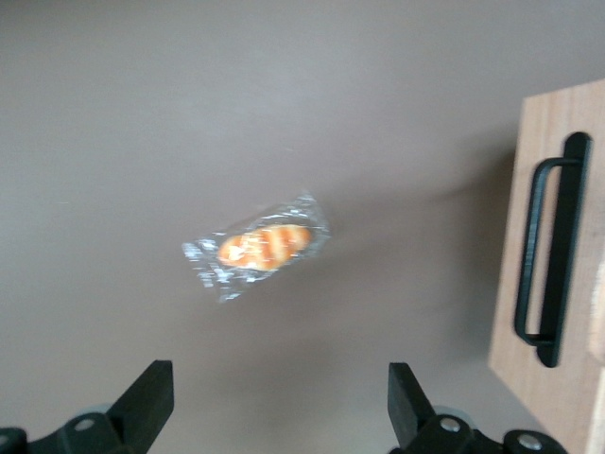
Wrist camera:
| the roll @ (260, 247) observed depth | 0.51 meters. |
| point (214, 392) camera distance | 0.60 meters. |
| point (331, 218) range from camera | 0.54 meters. |
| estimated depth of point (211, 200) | 0.53 meters. |
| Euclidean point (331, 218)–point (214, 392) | 0.34 meters. |
